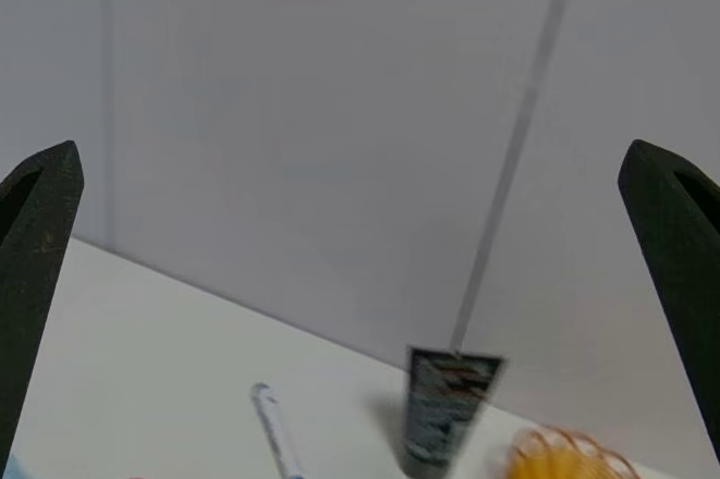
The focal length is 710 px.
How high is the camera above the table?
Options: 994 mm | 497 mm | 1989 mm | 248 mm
497 mm

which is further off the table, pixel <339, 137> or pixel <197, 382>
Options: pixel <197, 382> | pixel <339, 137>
pixel <339, 137>

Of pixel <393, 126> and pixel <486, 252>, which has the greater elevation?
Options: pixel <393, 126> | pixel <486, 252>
pixel <393, 126>

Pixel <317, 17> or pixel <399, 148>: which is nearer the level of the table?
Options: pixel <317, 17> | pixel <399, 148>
pixel <399, 148>

